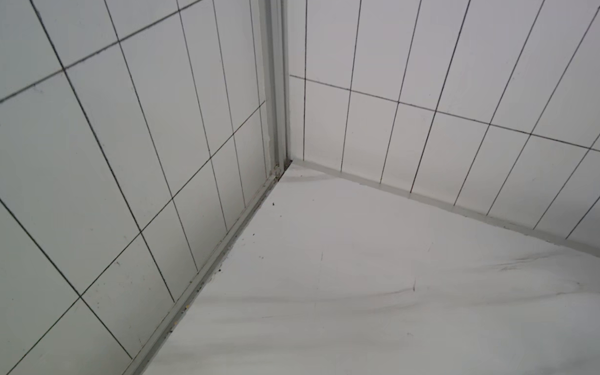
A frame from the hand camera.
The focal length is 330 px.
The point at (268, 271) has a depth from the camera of 44 cm.
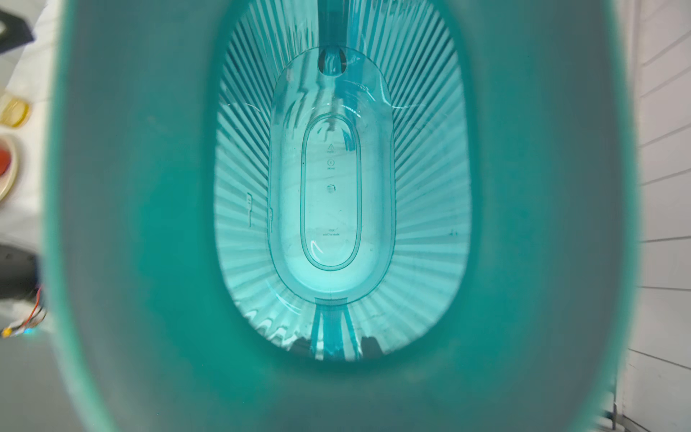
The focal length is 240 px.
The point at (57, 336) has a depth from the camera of 6 cm.
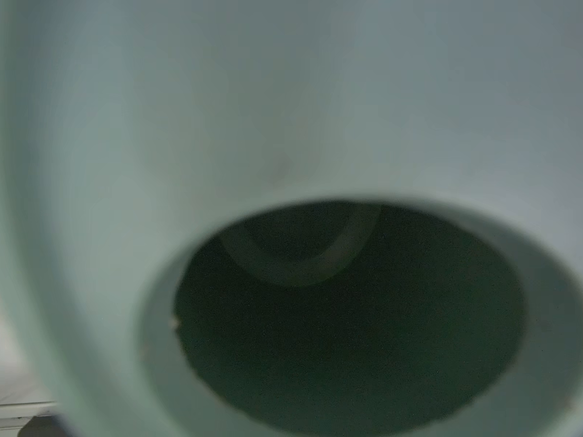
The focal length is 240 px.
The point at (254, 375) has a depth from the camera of 9 cm.
